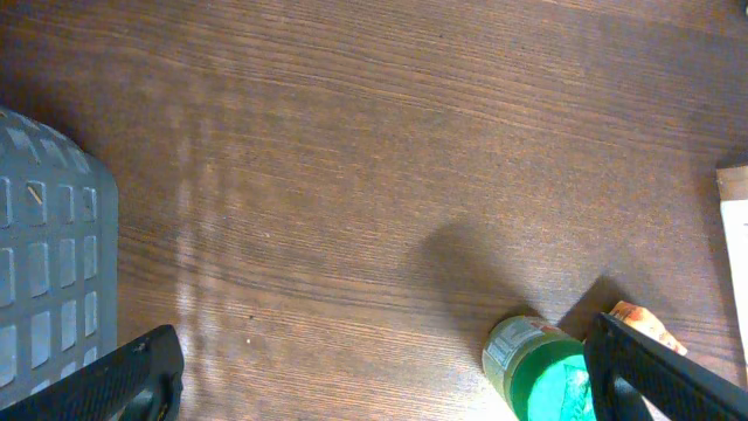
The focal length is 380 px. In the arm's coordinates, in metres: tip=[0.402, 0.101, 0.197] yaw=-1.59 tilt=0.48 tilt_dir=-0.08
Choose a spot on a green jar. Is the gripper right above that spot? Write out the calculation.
Green jar: at (533, 356)
Spot straight below the gripper: (365, 258)
Offset right in the image ≈ 0.106 m
Offset up in the image ≈ -0.053 m
Image right, in the arm's axes = (cos(yaw), sin(yaw)) = (cos(-1.59), sin(-1.59)) = (-0.019, -1.000)
Image up, in the arm's axes = (-sin(yaw), cos(yaw)) = (1.000, -0.019)
Move = offset right × image right + offset up × image up = 0.106 × (-0.019, -1.000) + (-0.053) × (1.000, -0.019) = (-0.055, -0.105) m
New position = tip + move = (0.402, 0.101) + (-0.055, -0.105) = (0.347, -0.004) m
Length of the move = √((-0.055)² + (-0.105)²) = 0.119 m
Lined up (within 0.02 m)? 0.119 ≥ 0.02, so no
